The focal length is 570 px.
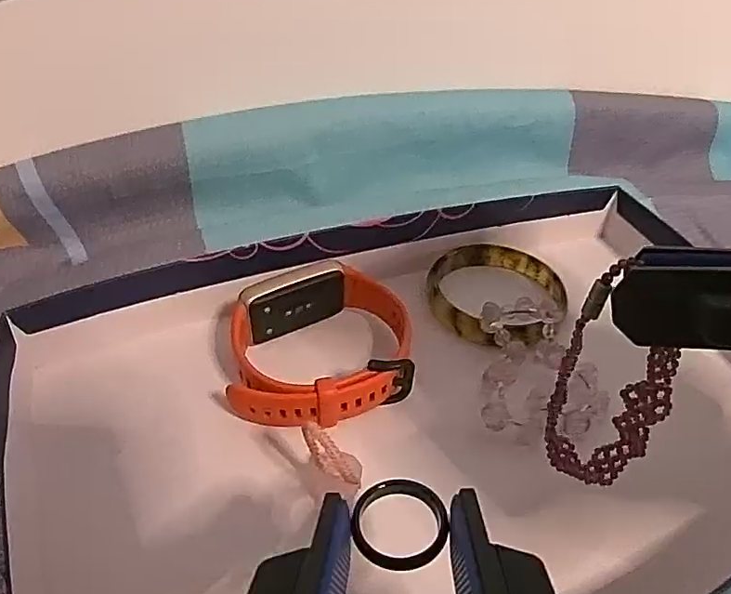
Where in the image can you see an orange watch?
[322, 355]

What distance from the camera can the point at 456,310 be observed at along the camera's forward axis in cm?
22.6

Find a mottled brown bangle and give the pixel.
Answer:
(499, 295)

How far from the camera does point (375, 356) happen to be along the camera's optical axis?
21.6 centimetres

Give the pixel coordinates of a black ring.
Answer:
(398, 538)

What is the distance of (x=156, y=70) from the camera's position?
0.274 metres

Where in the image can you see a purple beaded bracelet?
(615, 429)

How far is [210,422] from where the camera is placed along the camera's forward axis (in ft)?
0.623

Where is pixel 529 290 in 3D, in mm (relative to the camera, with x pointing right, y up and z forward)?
(74, 4, 250)

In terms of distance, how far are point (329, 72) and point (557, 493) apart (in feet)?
0.831

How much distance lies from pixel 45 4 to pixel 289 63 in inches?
5.49

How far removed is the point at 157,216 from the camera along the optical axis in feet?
0.979

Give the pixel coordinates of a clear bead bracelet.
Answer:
[527, 378]

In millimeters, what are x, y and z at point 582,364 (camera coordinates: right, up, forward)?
(83, -25, 207)

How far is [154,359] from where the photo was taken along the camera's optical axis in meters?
0.212

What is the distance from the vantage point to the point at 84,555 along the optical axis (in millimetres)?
147

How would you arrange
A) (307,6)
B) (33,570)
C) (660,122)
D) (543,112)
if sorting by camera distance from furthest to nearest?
(660,122), (543,112), (307,6), (33,570)

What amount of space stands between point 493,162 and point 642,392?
246mm

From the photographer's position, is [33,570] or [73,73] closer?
[33,570]

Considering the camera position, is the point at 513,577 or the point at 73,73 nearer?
the point at 513,577

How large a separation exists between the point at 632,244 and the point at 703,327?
0.595 ft

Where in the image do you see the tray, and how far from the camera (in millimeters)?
(85,471), 170 millimeters

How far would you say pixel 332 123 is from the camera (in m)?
0.313
